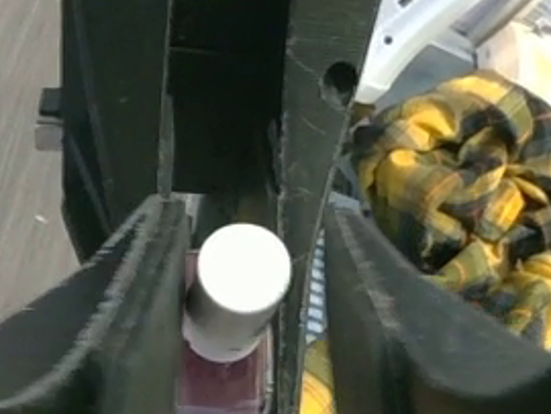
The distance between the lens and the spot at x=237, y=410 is 16.3 cm.
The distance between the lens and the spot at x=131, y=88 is 16.5 cm.
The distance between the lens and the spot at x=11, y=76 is 58.2 cm.
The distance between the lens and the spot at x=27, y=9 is 62.0 cm.
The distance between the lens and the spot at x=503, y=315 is 64.0 cm.
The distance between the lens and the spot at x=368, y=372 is 7.5 cm.
